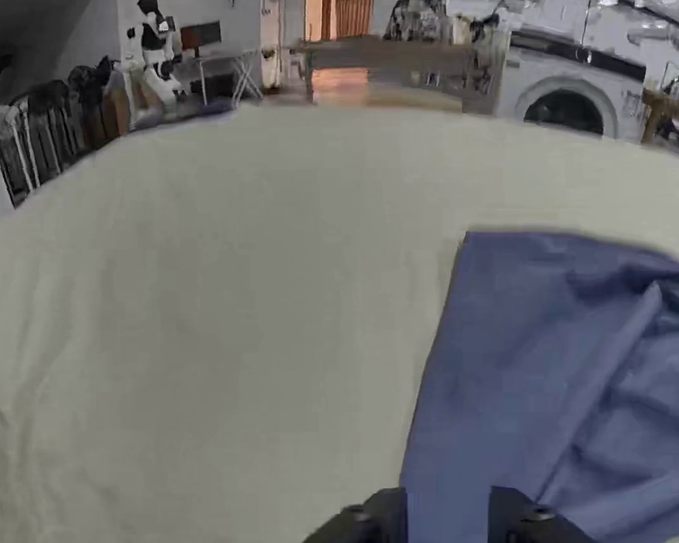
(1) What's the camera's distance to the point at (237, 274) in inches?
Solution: 12.7 inches
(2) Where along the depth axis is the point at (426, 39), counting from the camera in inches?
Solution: 54.3 inches
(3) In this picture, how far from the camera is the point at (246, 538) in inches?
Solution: 6.0 inches
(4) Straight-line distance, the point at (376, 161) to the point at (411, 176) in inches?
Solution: 2.9 inches
